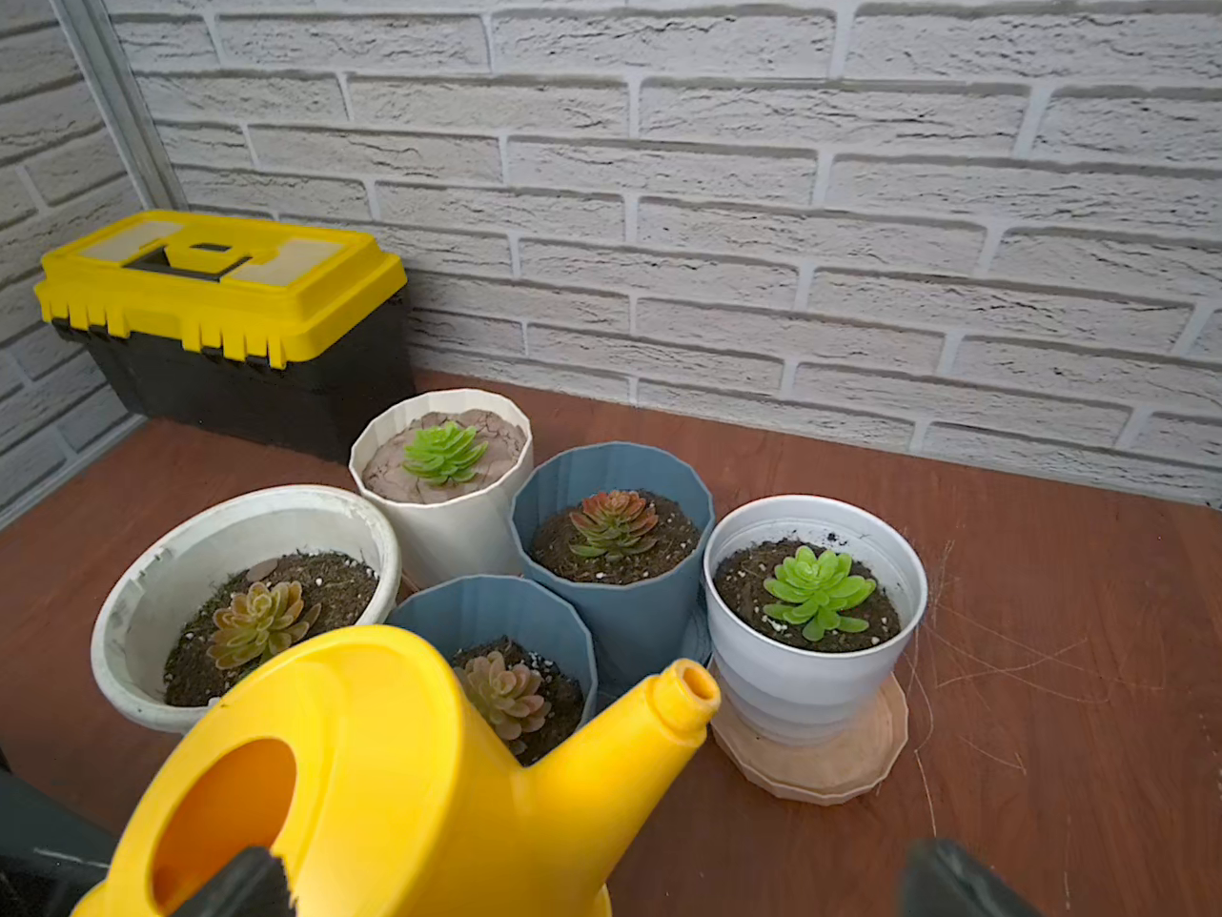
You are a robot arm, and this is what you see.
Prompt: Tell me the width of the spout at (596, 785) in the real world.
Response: About 3.0 cm

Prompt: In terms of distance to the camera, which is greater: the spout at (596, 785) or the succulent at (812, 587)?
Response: The succulent

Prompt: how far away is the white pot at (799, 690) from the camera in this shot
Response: About 37.2 cm

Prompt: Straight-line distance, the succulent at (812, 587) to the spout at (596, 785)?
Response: About 26.1 cm

